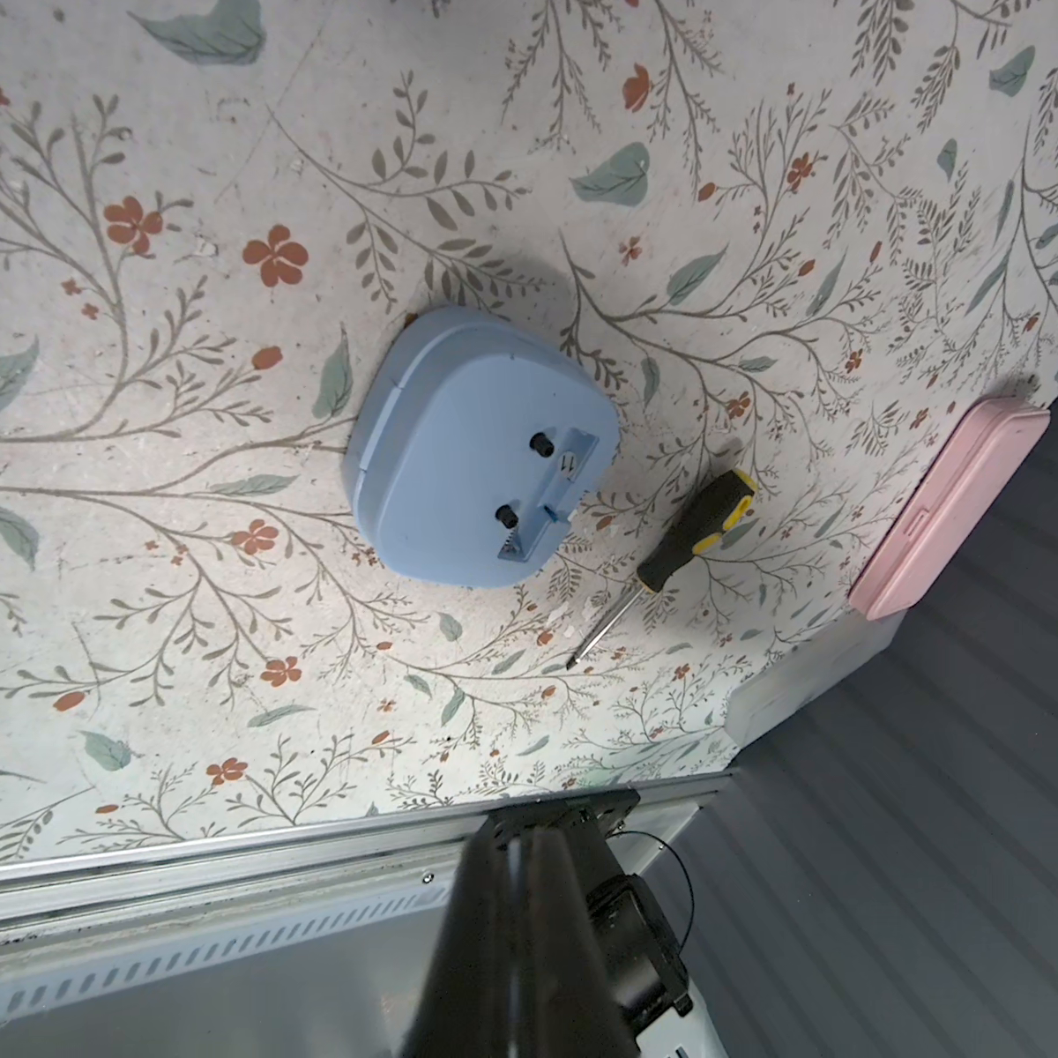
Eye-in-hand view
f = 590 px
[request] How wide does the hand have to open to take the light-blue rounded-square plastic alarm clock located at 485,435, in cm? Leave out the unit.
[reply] 9.0
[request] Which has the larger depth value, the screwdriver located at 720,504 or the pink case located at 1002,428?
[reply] pink case
